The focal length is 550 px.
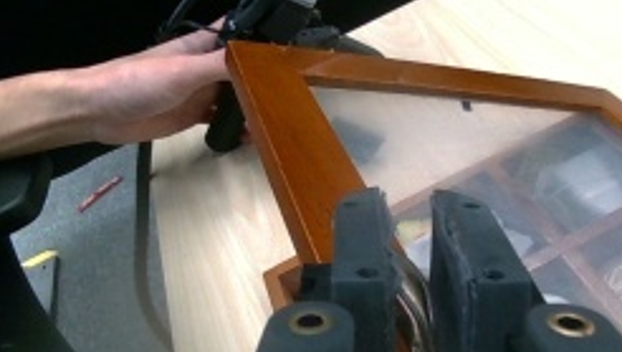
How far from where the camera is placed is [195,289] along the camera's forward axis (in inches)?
14.38

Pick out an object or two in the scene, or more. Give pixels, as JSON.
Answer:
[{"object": "small metal clasp", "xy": [418, 327]}]

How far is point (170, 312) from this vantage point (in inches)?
14.16

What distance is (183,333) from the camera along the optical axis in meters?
0.344

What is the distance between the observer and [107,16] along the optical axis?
34.43 inches

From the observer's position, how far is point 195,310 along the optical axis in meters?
0.353

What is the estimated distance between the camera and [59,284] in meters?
1.498

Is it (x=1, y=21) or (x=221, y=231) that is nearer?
(x=221, y=231)

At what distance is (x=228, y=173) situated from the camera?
436 mm

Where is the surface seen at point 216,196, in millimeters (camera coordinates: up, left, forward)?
(-16, 70, 422)

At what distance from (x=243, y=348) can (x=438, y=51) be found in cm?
27.8

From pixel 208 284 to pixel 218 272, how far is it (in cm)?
1.1

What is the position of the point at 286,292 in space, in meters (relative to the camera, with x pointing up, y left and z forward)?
(-0.056, 0.011, 0.264)

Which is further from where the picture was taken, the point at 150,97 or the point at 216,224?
the point at 216,224

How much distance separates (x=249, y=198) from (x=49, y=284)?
129.2cm

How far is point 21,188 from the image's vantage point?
376mm

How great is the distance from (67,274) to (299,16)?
137.0 cm

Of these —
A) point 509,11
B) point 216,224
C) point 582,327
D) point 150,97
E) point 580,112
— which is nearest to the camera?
point 582,327
